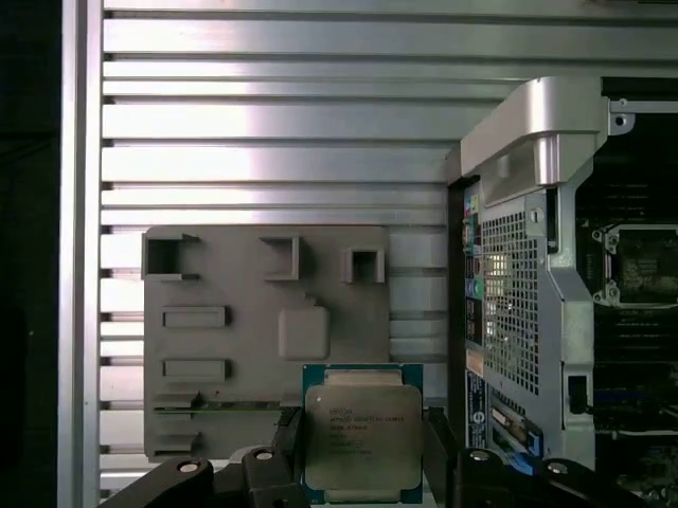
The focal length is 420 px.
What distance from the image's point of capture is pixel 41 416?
1.20 metres

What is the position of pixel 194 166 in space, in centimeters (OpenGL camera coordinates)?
(-13.1, 8.5, -38.2)

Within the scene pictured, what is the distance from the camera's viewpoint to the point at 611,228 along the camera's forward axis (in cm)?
36.7

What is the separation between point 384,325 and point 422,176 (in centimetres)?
14.1

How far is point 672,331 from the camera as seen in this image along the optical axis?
369 millimetres

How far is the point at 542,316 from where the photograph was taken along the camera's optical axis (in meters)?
0.24

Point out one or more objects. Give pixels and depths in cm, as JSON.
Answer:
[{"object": "cpu", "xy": [362, 434], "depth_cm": 15.1}]

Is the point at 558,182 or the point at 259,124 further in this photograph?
the point at 259,124

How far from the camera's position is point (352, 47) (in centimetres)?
38.7

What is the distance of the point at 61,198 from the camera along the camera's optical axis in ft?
1.24

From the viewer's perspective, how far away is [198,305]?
37.3cm

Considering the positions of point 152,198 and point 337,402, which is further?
point 152,198

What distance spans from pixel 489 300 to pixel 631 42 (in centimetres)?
29.7

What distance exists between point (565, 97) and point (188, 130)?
306 millimetres

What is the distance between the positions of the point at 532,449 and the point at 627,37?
38.9 centimetres

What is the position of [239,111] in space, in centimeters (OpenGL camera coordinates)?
(-9.0, 13.6, -38.4)

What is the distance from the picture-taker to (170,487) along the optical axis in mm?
93

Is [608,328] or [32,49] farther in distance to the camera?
[32,49]
